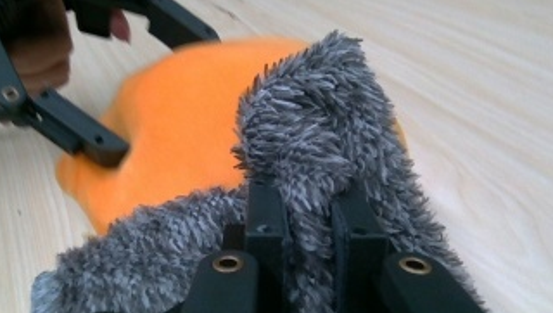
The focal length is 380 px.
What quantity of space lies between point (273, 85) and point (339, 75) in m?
0.017

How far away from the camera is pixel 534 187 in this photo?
19.2 centimetres

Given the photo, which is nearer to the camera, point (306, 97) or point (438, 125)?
point (306, 97)

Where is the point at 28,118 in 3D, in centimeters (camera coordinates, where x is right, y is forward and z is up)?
(-9.8, 14.5, 1.5)

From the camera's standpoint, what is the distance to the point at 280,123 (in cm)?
9.5

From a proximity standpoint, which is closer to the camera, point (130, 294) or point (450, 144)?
point (130, 294)

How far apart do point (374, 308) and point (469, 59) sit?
254 mm

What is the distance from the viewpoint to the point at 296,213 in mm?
86

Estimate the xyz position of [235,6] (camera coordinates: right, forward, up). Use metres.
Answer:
(-0.043, 0.398, 0.156)

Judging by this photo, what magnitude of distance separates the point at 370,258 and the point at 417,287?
0.013 metres

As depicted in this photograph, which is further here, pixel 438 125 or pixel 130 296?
pixel 438 125

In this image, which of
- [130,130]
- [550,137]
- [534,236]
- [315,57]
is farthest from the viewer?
[550,137]

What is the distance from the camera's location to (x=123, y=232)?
9.3 centimetres

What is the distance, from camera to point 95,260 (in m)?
0.088

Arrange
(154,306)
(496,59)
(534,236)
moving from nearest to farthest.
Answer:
(154,306) < (534,236) < (496,59)

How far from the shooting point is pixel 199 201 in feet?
0.328

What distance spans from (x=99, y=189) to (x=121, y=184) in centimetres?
1.2

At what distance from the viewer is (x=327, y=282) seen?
8.1cm

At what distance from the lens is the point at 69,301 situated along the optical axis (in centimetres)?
8.0

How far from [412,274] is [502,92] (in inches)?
8.80

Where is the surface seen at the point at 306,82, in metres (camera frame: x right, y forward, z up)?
(0.008, 0.098, 0.019)

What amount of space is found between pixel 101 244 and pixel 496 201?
181 mm

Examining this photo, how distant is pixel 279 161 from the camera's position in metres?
0.092
